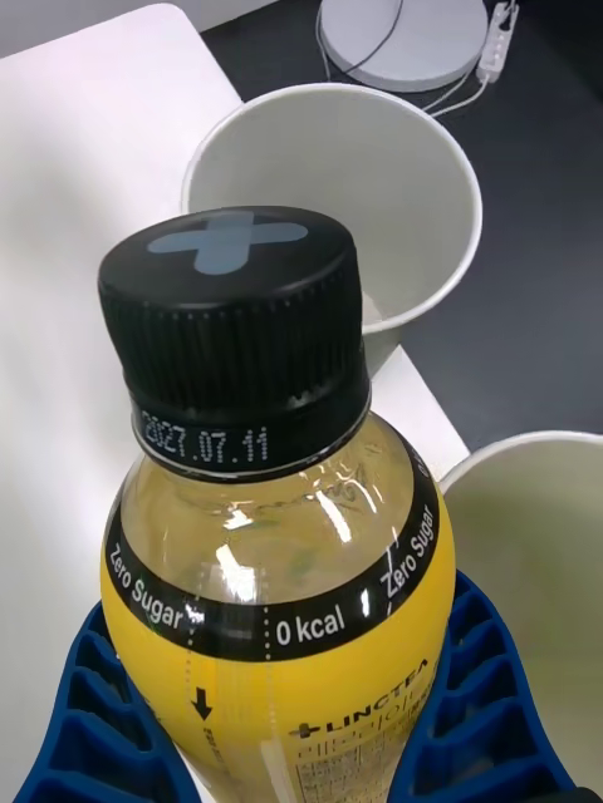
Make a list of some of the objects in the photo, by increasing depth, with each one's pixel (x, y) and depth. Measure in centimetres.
white bin: [408, 197], 42.1 cm
white power strip: [491, 63], 159.2 cm
white round base: [432, 44], 160.6 cm

